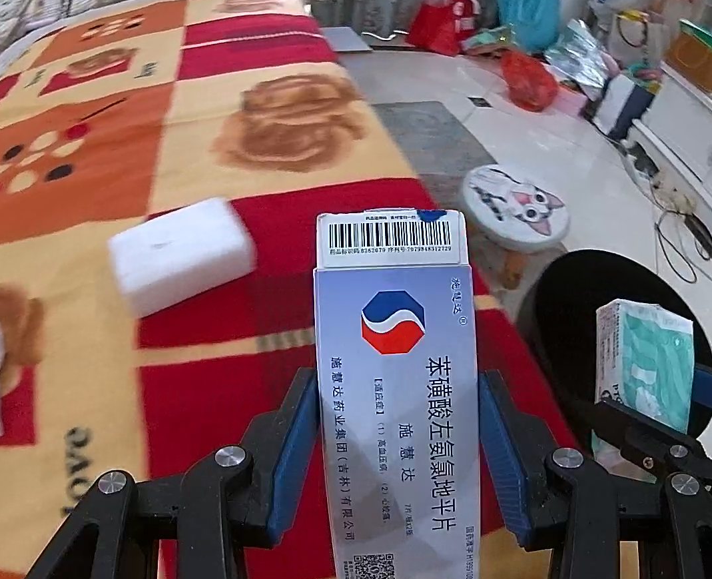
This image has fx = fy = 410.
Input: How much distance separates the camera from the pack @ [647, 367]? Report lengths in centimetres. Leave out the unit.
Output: 13.9
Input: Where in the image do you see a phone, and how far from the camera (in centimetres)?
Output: Not in frame.
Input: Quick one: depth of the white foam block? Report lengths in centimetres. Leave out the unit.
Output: 23.1
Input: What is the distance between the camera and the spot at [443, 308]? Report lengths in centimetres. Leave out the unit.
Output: 11.3
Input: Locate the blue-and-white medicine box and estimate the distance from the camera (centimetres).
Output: [397, 380], 11.0 cm
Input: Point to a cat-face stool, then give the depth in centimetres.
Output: [514, 207], 84.0 cm
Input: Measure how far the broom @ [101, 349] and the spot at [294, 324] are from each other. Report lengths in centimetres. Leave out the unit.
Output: Not in frame.
